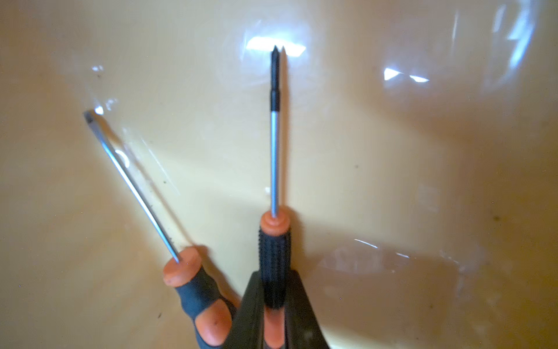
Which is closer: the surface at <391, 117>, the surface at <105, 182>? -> The surface at <391, 117> is in front.
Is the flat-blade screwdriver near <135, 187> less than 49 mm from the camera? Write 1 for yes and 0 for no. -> 0
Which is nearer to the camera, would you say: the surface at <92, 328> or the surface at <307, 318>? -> The surface at <307, 318> is the nearer one.
